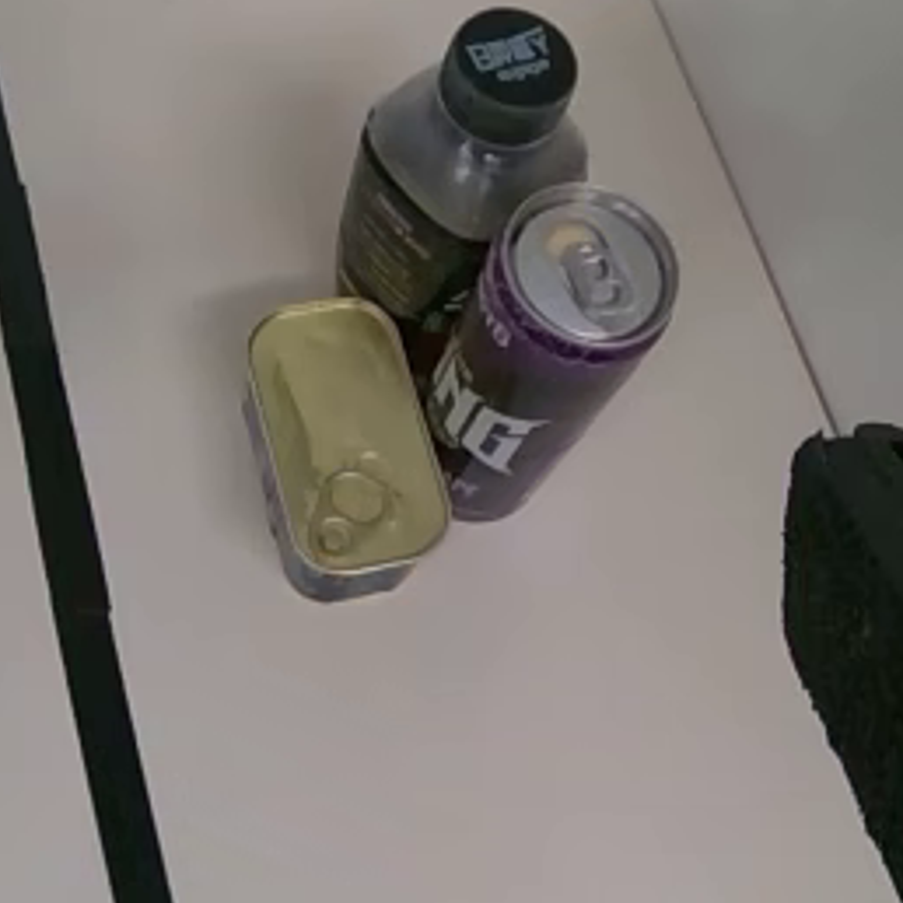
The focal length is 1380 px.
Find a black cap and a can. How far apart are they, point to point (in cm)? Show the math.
Black cap: pixel (512, 68), depth: about 41.1 cm
Can: pixel (568, 309), depth: about 39.8 cm
Difference across the image: about 7.4 cm
Depth difference = 41.1 - 39.8 = 1.3 cm
Distance = sqrt(difference across the image^2 + depth difference^2) = sqrt(7.4^2 + 1.3^2) = 7.5 cm
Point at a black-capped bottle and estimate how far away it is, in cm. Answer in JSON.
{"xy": [474, 134], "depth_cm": 42.0}
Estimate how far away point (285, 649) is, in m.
0.490
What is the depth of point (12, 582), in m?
0.481
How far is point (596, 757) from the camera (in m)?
0.495
